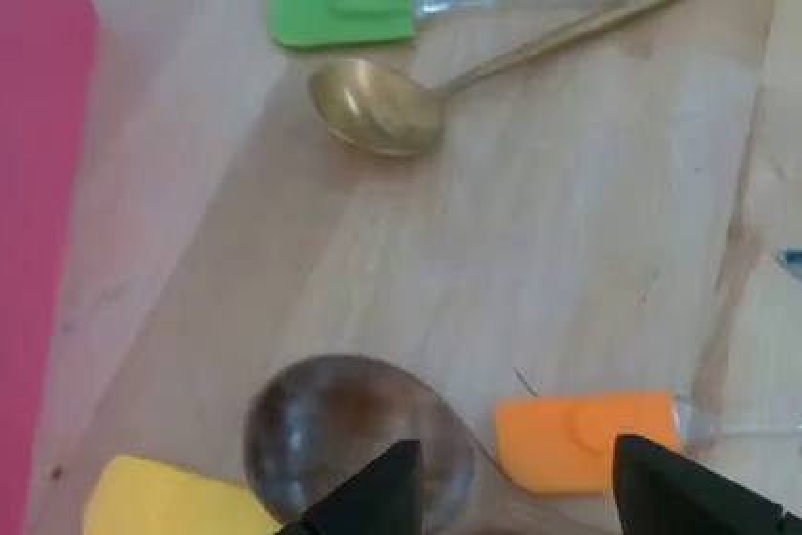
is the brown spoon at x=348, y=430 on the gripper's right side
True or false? False
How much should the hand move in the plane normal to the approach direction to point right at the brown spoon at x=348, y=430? Left 1.7 inches / down 1.2 inches
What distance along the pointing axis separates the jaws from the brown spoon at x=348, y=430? 2.7 inches
